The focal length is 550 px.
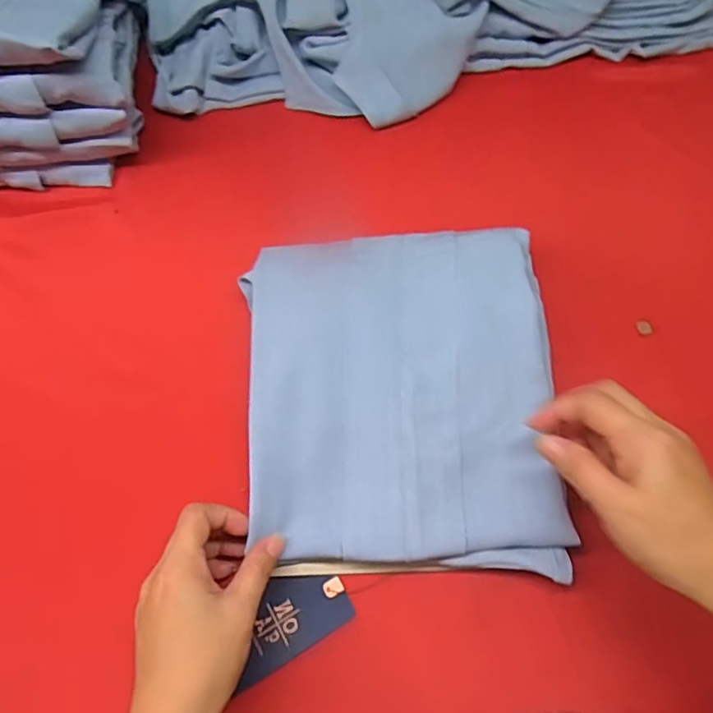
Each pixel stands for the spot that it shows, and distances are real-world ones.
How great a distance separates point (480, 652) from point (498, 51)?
20.00 inches

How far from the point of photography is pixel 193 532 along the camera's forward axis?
32.7 cm

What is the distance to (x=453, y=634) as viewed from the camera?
360 millimetres

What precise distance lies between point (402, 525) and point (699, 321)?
0.292m

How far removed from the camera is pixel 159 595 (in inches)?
12.09

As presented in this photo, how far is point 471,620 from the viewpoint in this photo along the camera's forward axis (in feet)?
1.181

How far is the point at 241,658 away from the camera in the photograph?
306 mm

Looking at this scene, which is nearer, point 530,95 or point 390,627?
point 390,627

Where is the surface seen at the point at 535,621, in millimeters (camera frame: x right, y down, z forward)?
(115, 171, 354)

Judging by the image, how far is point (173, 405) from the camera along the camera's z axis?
19.55 inches

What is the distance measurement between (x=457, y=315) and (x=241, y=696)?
0.284 metres

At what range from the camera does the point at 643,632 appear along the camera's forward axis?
1.132 ft

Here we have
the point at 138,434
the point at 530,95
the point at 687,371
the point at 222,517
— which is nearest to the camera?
the point at 222,517

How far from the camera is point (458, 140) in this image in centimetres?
53.8

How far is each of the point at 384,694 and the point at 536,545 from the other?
0.137m

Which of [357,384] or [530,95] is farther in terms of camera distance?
[530,95]

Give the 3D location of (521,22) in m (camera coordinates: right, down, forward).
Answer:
(0.152, -0.308, 0.507)

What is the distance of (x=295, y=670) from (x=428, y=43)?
0.506 metres

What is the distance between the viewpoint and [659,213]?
481 millimetres

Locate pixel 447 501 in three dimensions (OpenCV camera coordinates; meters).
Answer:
(0.060, 0.096, 0.363)

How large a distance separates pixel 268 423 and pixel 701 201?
41.5cm

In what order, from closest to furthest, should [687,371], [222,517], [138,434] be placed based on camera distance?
[222,517], [687,371], [138,434]

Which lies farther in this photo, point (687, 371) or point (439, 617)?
point (687, 371)
